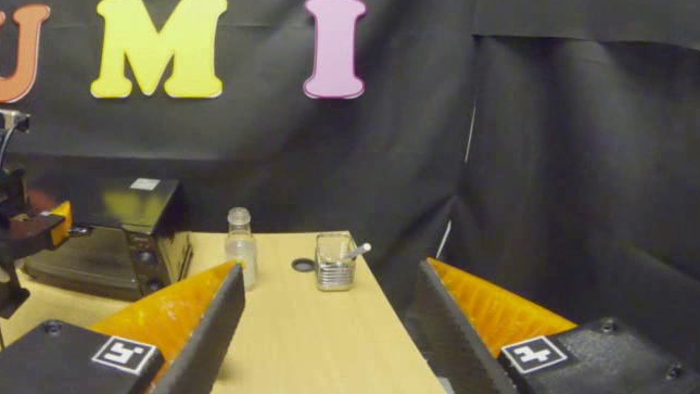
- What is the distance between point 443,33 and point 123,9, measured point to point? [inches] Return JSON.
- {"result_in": 35.6}
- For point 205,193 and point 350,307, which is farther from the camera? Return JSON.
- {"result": "point 205,193"}
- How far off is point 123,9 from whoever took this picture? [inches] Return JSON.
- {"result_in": 24.4}
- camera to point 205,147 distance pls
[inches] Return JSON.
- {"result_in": 33.1}
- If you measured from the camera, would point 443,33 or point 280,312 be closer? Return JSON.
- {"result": "point 280,312"}
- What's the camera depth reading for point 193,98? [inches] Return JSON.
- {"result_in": 30.8}
